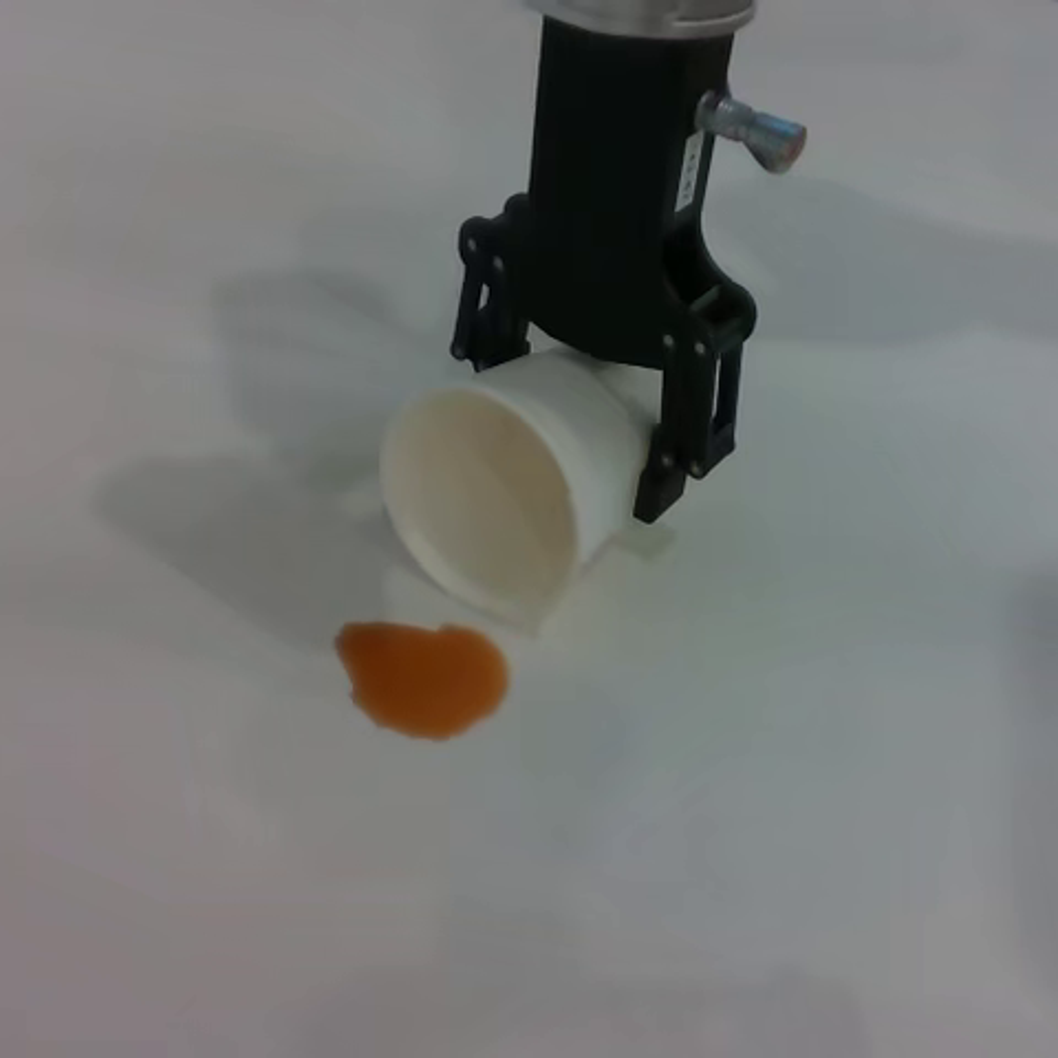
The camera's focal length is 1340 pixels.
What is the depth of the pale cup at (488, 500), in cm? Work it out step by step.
Real size ≈ 8.1 cm
Edge pixels: (420, 568), (608, 381)
Size in pixels = √((608 - 420)² + (568 - 381)²) = 265 px
Depth = focal length × real size / size in pixels = 1340 × 8.1 / 265 = 41.0 cm
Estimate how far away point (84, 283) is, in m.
0.499
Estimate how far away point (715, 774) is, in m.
0.369
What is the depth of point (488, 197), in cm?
57.7
